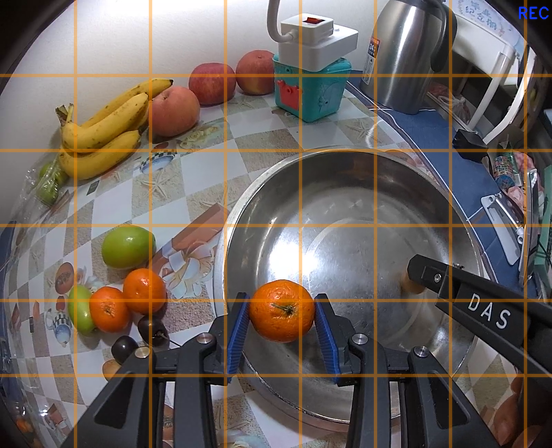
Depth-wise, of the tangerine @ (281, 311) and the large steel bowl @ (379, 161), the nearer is the tangerine.
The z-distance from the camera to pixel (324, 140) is 22.8 cm.
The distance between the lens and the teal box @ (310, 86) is 18.8 cm.
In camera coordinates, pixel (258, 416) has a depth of 12.0 cm.
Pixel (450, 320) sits 13.9 cm from the camera.
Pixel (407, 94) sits 24.6 cm from the camera.
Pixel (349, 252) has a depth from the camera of 17.4 cm.
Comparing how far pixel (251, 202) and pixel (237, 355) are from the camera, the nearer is pixel (237, 355).
